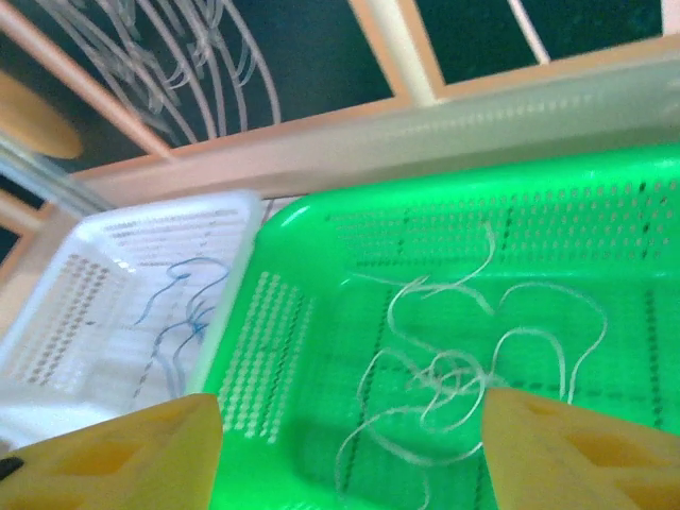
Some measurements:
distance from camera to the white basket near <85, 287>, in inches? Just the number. 22
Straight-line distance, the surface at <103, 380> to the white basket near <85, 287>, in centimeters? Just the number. 13
